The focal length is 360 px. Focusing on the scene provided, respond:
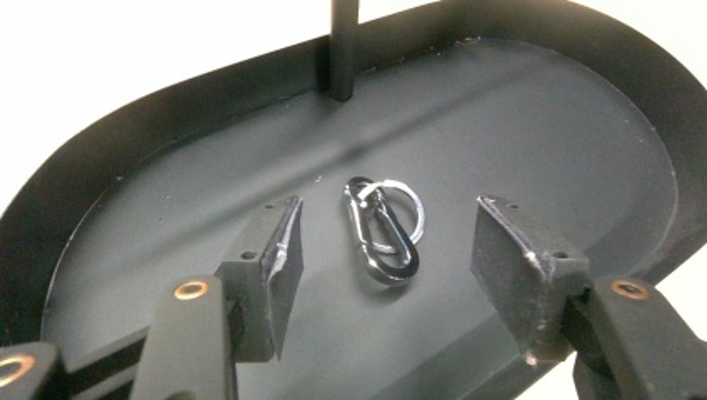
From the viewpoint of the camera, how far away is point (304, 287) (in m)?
0.138

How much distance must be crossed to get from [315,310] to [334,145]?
7.6cm

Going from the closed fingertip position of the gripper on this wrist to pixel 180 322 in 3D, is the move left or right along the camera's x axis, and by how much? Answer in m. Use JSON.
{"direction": "left", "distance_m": 0.038}

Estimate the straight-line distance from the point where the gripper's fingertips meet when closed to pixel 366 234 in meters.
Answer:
0.023

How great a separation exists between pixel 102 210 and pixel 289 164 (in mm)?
77

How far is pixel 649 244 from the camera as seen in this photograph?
0.160 meters

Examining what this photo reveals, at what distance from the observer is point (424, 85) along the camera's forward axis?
194 millimetres

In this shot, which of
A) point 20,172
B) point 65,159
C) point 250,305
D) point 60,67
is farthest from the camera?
point 60,67

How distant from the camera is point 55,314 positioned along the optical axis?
0.412 feet

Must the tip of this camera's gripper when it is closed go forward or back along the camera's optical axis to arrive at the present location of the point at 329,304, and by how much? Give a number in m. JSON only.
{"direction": "forward", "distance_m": 0.022}

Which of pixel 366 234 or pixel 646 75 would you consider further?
pixel 646 75

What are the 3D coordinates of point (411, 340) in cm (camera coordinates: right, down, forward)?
(2.1, 5.1, 13.2)

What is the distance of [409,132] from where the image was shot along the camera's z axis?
178 mm

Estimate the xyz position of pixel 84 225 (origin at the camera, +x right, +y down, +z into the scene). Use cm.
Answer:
(-10.6, 1.0, 14.1)

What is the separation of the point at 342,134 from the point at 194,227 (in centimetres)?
7.8

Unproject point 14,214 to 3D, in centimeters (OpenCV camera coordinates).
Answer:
(-10.8, 0.4, 11.4)

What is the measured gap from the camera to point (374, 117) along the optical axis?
180 millimetres

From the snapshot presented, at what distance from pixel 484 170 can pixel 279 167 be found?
9.5cm

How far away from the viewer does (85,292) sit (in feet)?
0.426

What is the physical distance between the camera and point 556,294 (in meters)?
0.071

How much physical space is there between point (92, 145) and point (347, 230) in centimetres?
10.2

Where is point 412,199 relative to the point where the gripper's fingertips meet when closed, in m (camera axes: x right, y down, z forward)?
(0.015, -0.008, 0.038)

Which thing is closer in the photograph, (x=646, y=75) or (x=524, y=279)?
(x=524, y=279)

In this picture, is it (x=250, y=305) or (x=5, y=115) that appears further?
(x=5, y=115)

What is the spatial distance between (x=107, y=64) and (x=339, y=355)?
7.19 inches

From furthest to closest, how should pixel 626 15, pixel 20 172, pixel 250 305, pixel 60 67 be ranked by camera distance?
1. pixel 626 15
2. pixel 60 67
3. pixel 20 172
4. pixel 250 305

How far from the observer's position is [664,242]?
0.521ft
